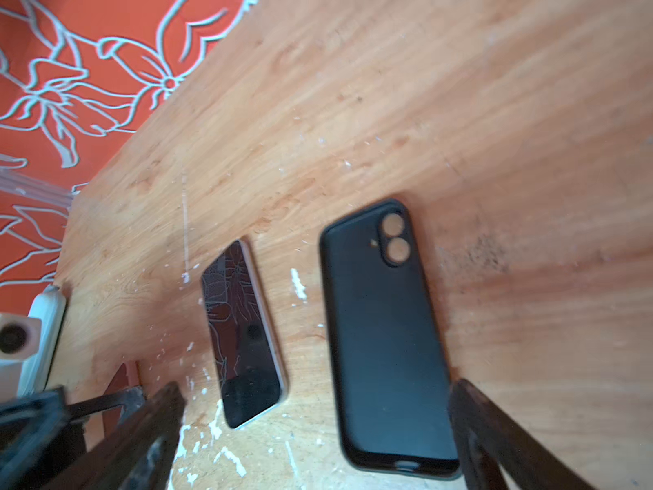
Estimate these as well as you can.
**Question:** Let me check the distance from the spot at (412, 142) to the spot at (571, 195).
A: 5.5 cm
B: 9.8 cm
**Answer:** B

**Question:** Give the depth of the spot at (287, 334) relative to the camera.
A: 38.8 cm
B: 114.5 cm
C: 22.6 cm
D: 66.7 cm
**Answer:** C

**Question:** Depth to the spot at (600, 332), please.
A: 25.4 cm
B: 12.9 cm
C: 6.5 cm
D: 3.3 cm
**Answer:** B

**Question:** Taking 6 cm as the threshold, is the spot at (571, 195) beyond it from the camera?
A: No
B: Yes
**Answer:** B

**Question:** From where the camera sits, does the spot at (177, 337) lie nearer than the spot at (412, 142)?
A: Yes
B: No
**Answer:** B

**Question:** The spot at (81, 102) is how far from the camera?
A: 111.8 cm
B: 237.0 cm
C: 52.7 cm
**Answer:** C

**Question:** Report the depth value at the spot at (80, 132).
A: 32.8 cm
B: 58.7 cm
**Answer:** B

